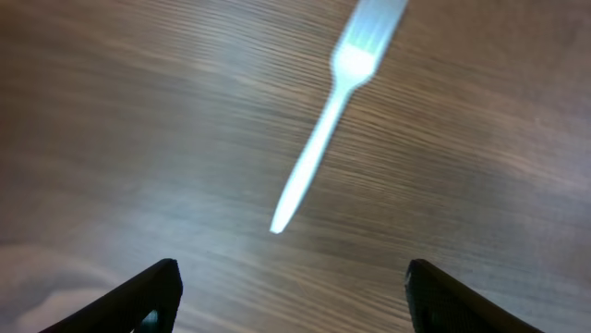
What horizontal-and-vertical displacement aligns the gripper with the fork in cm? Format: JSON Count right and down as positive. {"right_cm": 4.3, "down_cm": -5.8}
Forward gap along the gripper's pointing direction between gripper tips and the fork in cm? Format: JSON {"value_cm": 13.6}
